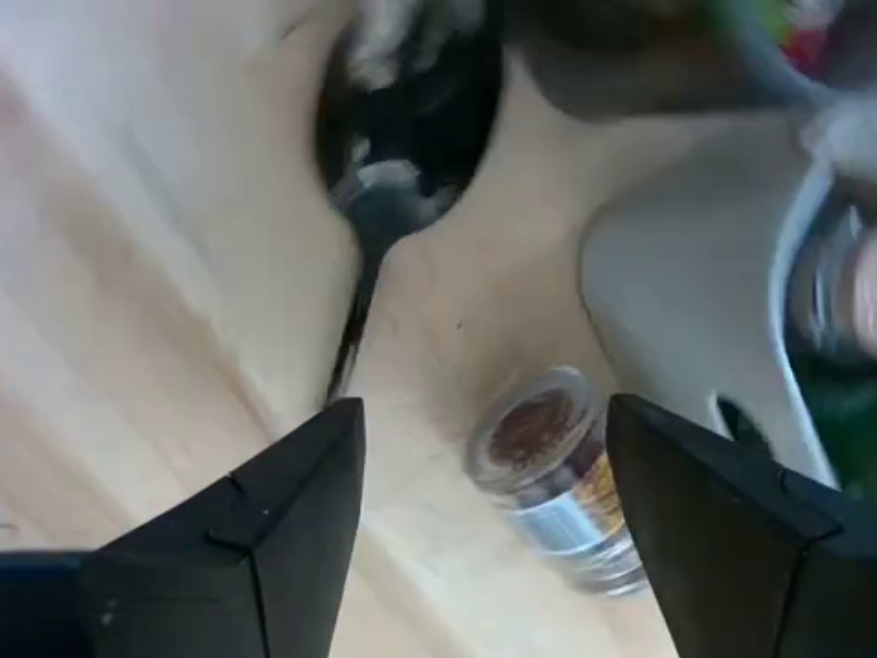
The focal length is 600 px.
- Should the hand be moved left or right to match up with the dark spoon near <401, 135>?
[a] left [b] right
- a
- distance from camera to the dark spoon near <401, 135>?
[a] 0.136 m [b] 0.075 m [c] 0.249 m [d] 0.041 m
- a
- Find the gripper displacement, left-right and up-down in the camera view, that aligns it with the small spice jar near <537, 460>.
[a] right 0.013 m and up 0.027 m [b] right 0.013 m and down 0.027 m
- b
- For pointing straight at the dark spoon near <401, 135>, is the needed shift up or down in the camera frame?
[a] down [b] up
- b
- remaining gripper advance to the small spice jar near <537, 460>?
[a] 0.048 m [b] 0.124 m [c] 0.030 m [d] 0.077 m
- c
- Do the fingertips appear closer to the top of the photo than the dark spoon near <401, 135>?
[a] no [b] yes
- a
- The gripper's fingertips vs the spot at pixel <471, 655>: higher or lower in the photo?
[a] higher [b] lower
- a
